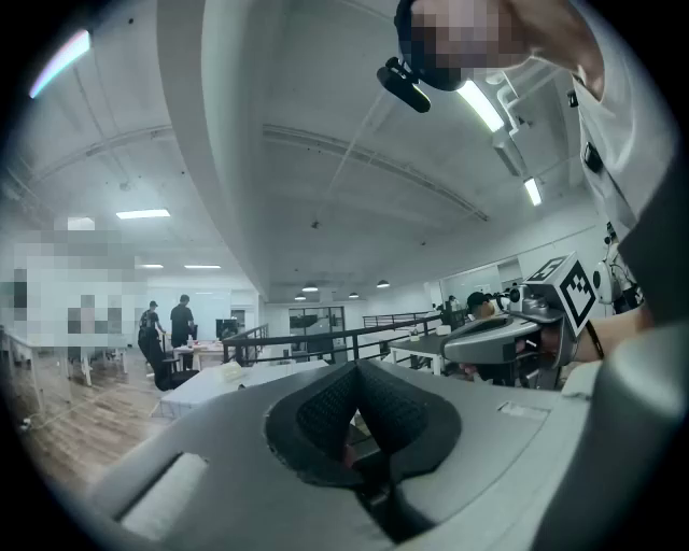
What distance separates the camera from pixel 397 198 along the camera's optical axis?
10.158ft

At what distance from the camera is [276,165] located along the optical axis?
2077 mm

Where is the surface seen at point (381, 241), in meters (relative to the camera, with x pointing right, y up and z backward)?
(1.020, 1.042, -4.781)

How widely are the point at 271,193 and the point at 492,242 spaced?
580.4 centimetres

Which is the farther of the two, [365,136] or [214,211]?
[365,136]

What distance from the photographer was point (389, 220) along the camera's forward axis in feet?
12.508

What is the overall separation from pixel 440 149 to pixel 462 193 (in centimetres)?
133.1

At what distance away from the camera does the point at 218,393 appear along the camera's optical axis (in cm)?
71.1

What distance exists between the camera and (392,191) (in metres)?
2.878

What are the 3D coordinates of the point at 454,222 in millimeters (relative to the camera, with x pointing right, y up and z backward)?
(3049, 1541, -4040)

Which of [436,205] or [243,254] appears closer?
[243,254]

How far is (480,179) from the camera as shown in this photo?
232.1cm

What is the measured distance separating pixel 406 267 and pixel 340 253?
240.7 cm

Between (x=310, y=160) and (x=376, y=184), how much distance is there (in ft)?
4.017

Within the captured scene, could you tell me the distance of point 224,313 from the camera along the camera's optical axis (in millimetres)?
4782

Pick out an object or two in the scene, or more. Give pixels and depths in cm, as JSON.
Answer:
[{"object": "desk", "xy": [214, 382], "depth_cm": 86.1}]

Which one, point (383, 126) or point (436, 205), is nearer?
point (383, 126)

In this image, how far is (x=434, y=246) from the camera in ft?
16.455
